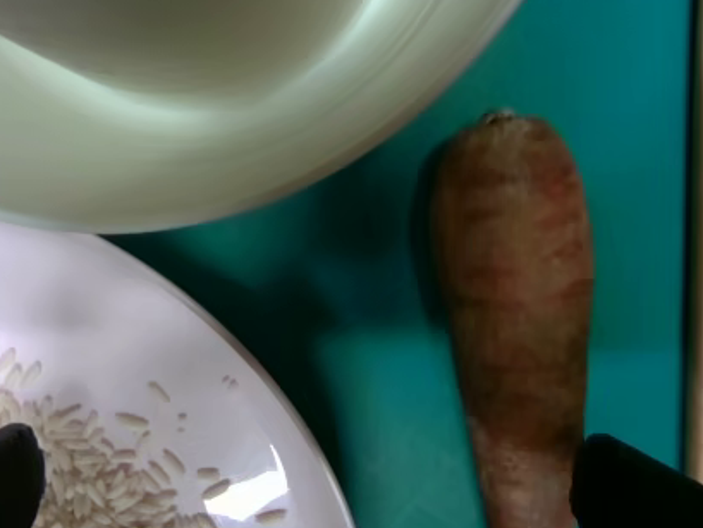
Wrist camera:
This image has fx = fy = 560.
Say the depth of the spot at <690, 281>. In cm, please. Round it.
That's 12 cm.
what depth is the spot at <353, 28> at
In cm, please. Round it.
Maybe 11 cm.
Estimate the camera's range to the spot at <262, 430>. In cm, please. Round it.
About 12 cm from the camera.
